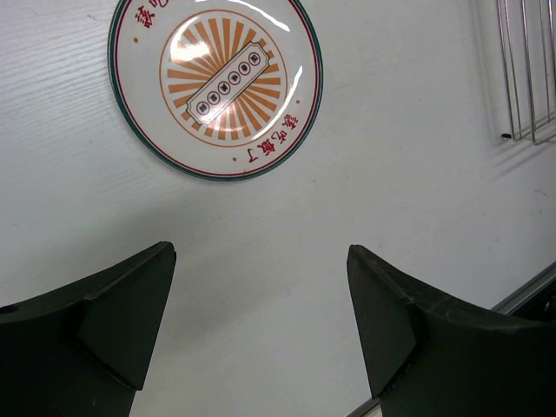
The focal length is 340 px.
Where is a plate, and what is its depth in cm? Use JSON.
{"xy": [217, 78], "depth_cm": 29.0}
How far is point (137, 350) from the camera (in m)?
0.112
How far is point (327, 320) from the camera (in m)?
0.391
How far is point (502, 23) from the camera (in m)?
0.409
